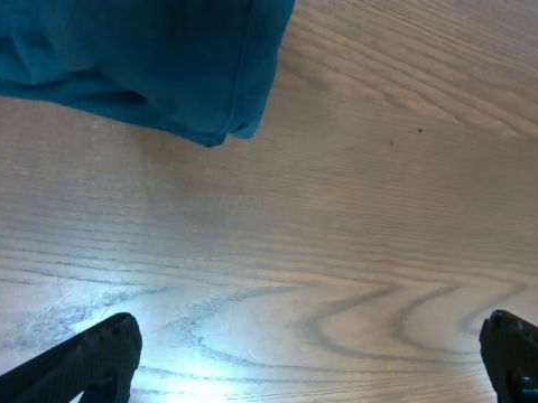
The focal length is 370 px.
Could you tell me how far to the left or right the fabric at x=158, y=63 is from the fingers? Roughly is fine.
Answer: Left by 8 cm
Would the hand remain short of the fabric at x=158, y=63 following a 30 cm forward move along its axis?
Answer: Nope
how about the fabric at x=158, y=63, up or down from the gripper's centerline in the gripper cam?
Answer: Up
